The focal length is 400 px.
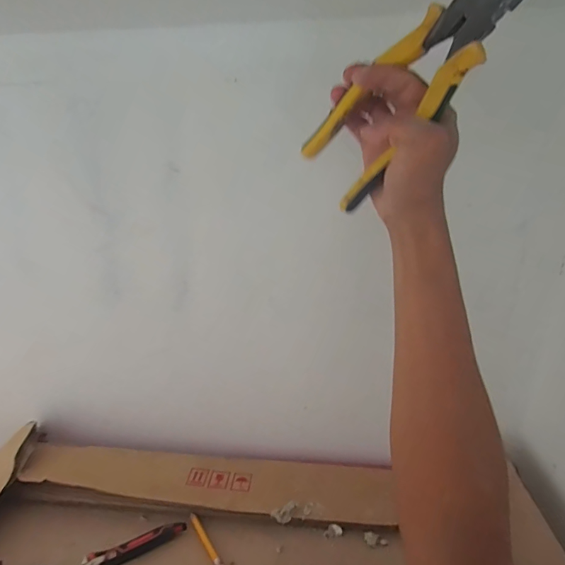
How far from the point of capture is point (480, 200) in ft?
1.718

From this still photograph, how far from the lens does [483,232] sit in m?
0.530

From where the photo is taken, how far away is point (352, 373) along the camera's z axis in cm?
54.6

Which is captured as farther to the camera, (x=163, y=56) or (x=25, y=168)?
(x=25, y=168)

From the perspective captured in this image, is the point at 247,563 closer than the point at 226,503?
Yes

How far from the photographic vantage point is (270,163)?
51.0 cm

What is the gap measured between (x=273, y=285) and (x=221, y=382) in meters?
0.158

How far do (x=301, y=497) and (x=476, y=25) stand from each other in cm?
51.1

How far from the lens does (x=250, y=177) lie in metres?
0.513

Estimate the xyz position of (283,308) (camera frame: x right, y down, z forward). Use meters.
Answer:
(0.001, 0.037, 0.563)

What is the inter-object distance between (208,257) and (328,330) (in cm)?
19.1

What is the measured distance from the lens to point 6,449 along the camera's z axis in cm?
53.5

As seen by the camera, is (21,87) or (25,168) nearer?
(21,87)

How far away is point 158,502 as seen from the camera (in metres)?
0.510

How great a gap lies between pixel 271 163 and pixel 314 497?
0.426 meters

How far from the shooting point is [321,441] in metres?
0.553

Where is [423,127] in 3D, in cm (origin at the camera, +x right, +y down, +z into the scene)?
(9.6, -10.6, 27.5)

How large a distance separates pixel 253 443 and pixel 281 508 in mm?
104

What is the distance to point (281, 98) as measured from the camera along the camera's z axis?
47.9 centimetres

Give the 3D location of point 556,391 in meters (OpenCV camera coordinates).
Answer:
(0.319, 0.127, 0.462)

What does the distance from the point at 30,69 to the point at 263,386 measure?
477 millimetres
